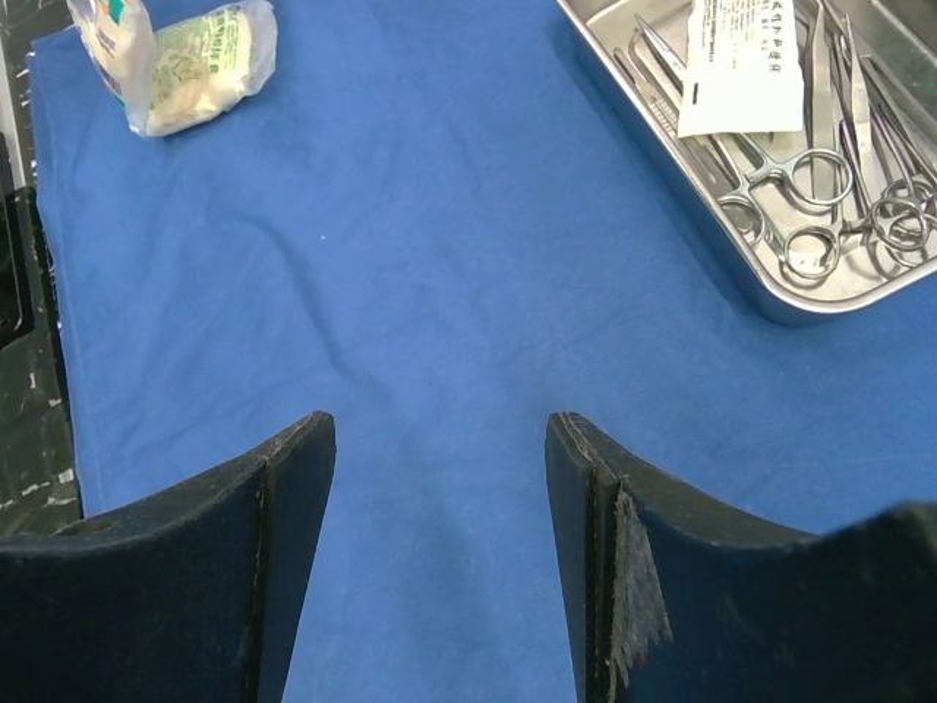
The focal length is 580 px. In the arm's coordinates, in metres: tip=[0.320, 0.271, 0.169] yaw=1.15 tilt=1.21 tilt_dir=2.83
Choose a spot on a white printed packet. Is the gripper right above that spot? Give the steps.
White printed packet: pixel (177, 76)
Going straight down, the gripper lands at: (522, 480)
Error right in the image: about -0.214 m
Error up in the image: about 0.263 m
Image right, in the arm's axes = (cos(yaw), sin(yaw)) = (cos(1.15), sin(1.15)) = (0.408, 0.913)
Image up, in the arm's axes = (-sin(yaw), cos(yaw)) = (-0.913, 0.408)
Move = error right * image right + error up * image up = -0.214 * (0.408, 0.913) + 0.263 * (-0.913, 0.408) = (-0.327, -0.088) m
New position = tip + move = (0.320, 0.271) + (-0.327, -0.088) = (-0.007, 0.183) m
Distance to move = sqrt((-0.327)^2 + (-0.088)^2) = 0.339 m
Lined up (within 0.02 m)? 0.339 >= 0.02, so no
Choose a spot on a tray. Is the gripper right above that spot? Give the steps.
Tray: pixel (870, 271)
Going straight down, the gripper lands at: (522, 480)
Error right in the image: about 0.170 m
Error up in the image: about 0.091 m
Image right, in the arm's axes = (cos(yaw), sin(yaw)) = (cos(1.15), sin(1.15)) = (0.408, 0.913)
Image up, in the arm's axes = (-sin(yaw), cos(yaw)) = (-0.913, 0.408)
Move = error right * image right + error up * image up = 0.170 * (0.408, 0.913) + 0.091 * (-0.913, 0.408) = (-0.014, 0.192) m
New position = tip + move = (0.320, 0.271) + (-0.014, 0.192) = (0.306, 0.463) m
Distance to move = sqrt((-0.014)^2 + 0.192^2) = 0.193 m
Lined up (within 0.02 m)? 0.193 >= 0.02, so no
